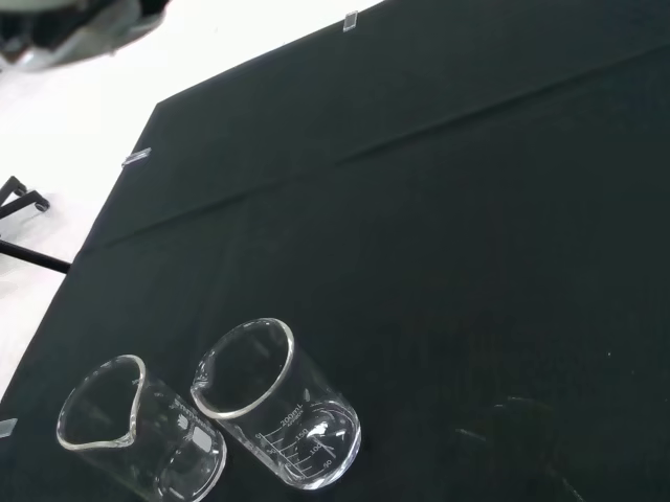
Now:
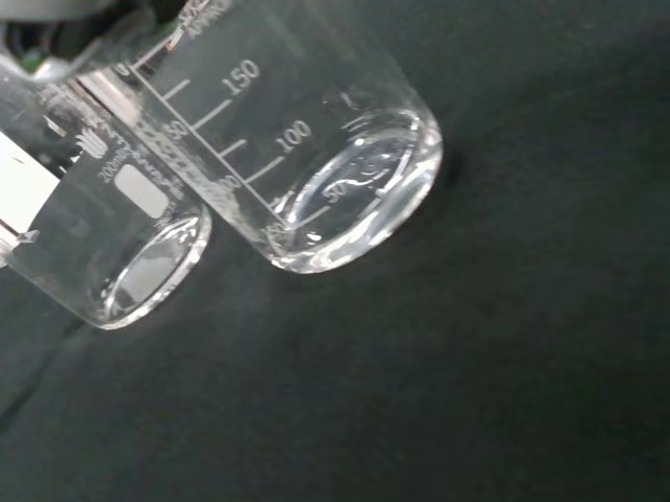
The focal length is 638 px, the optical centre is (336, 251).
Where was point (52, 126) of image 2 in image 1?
[164, 417]
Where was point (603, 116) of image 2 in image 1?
[422, 432]
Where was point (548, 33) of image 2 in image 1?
[396, 373]
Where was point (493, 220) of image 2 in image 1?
[387, 474]
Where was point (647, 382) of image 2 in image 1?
out of view
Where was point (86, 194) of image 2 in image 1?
[175, 447]
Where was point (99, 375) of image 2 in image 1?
out of view
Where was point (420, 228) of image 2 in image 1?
[356, 472]
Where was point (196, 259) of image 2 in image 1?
[222, 468]
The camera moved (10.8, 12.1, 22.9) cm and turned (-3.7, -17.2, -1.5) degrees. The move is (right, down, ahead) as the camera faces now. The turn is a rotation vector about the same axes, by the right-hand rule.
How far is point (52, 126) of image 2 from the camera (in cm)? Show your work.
In image 1: (164, 417)
Lens distortion: small
With the camera's turn undone = (164, 417) rotated by (3.7, 17.2, 1.5) degrees = (357, 367)
Parallax in x = 357 - 52 = 305 px
Pixels from centre = 357 - 336 = 21 px
Depth = (focal length × move right - pixels from centre × move ahead) / parallax = (638 × 10.8 - 21 × 22.9) / 305 = (6890.4 - 480.9) / 305 = 6409.5 / 305 = 21.0 cm
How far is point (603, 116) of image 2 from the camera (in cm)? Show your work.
In image 1: (422, 432)
Lens distortion: small
With the camera's turn undone = (422, 432) rotated by (3.7, 17.2, 1.5) degrees = (624, 407)
Parallax in y = 407 - 116 = 291 px
Pixels from centre = 407 - 251 = 156 px
Depth = (focal length × move down - pixels from centre × move ahead) / parallax = (638 × 12.1 - 156 × 22.9) / 291 = (7719.8 - 3572.4) / 291 = 4147.4 / 291 = 14.3 cm
